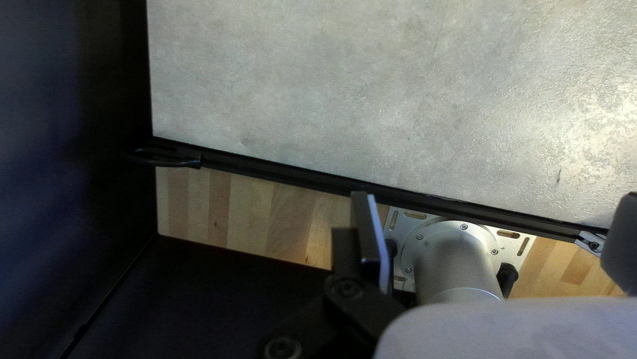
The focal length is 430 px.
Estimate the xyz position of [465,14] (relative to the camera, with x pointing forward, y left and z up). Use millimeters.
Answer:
(422, -144, 161)

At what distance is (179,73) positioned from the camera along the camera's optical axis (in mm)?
487

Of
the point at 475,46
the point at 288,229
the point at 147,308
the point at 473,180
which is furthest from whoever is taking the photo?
the point at 147,308

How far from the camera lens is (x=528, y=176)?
492 mm

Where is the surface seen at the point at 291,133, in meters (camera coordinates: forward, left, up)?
(0.505, 0.032, 0.055)

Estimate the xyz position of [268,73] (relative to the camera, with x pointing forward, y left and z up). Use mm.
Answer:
(475, 55, 116)

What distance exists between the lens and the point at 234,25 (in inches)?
17.92

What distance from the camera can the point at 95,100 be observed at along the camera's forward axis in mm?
619

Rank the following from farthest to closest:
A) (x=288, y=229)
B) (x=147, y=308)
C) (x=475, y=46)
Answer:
(x=147, y=308) → (x=288, y=229) → (x=475, y=46)

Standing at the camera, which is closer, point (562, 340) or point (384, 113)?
point (562, 340)

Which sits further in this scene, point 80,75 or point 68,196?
point 68,196

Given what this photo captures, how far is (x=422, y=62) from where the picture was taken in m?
0.448

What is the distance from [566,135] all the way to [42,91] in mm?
605

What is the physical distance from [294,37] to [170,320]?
0.623m

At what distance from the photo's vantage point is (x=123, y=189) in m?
0.787

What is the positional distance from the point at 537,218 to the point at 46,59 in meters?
0.613

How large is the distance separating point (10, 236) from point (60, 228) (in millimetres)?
98

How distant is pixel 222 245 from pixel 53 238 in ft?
0.822

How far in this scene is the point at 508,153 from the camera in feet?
1.580

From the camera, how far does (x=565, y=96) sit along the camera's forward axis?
44.6cm

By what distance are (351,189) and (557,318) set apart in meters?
0.444

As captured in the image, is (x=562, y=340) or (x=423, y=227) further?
(x=423, y=227)

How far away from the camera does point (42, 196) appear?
571 mm
